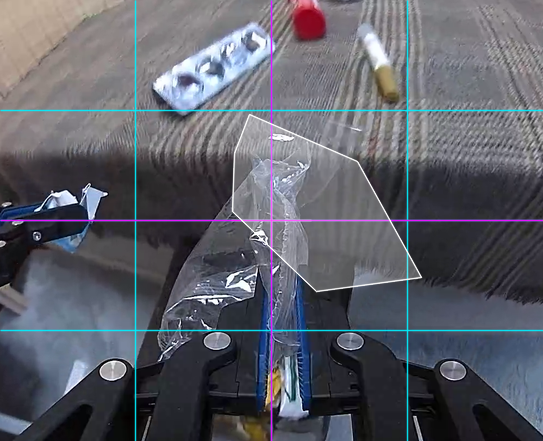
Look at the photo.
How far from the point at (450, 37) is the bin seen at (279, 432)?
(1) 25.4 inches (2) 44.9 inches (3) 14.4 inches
3
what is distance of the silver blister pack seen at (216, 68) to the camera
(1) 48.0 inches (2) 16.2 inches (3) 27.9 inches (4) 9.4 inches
4
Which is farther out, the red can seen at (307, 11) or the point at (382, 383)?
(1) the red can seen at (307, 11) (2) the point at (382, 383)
1
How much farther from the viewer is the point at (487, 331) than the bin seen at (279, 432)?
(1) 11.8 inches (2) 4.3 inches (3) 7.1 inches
3
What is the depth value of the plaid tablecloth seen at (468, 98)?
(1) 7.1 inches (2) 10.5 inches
1
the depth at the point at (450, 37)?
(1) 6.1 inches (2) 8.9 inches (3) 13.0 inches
2
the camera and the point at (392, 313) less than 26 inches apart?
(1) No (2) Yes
2
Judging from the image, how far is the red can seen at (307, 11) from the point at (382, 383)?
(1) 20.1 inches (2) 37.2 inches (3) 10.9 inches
3
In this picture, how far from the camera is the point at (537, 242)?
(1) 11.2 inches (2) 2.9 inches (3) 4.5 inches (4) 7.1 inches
4
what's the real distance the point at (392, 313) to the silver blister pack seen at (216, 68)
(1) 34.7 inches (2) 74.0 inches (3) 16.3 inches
3
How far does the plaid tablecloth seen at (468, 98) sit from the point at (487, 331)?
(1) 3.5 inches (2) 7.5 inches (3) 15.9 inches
3
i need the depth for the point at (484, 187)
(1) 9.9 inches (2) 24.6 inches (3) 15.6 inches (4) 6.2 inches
4
